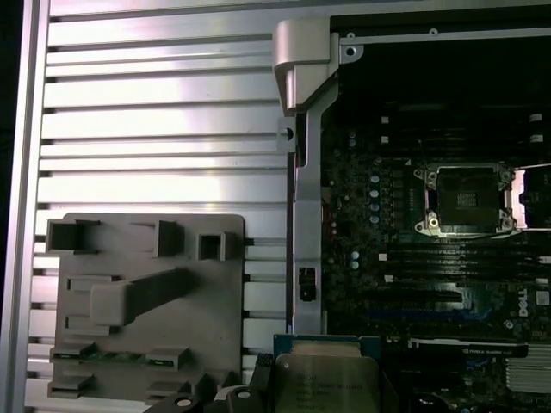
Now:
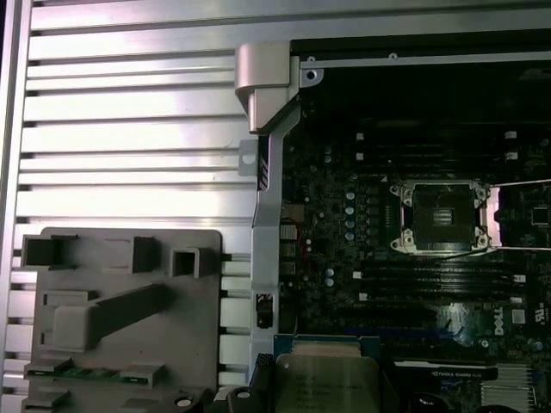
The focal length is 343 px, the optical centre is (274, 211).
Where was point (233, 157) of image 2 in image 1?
[255, 143]
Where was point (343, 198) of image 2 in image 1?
[367, 182]
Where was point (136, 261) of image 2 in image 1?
[161, 244]
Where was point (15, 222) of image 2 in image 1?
[37, 208]
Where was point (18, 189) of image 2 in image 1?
[39, 176]
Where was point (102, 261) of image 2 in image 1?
[124, 246]
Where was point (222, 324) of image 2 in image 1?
[245, 308]
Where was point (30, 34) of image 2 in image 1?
[49, 21]
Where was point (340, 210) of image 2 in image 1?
[364, 194]
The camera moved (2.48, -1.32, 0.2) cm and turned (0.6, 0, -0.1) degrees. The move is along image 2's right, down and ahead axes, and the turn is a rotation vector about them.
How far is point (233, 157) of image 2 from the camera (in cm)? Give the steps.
Match in image 1: (255, 143)
Lens distortion: small
Corrected for the turn = (255, 143) rotated by (-0.6, 0, 0.1) degrees = (255, 147)
Disparity in x = 255 - 233 = 22 px
Pixels from centre = 255 - 274 = -19 px
Depth = (focal length × move right - pixels from centre × move ahead) / disparity = (343 × 2.48 - (-19) × 0.2) / 22 = (850.64 - (-3.8)) / 22 = 854.44 / 22 = 38.8 cm
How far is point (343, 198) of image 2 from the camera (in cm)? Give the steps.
Match in image 1: (367, 182)
Lens distortion: small
Corrected for the turn = (367, 182) rotated by (-0.6, 0, 0.1) degrees = (367, 186)
Disparity in x = 367 - 343 = 24 px
Pixels from centre = 367 - 274 = 93 px
Depth = (focal length × move right - pixels from centre × move ahead) / disparity = (343 × 2.48 - 93 × 0.2) / 24 = (850.64 - 18.6) / 24 = 832.04 / 24 = 34.7 cm
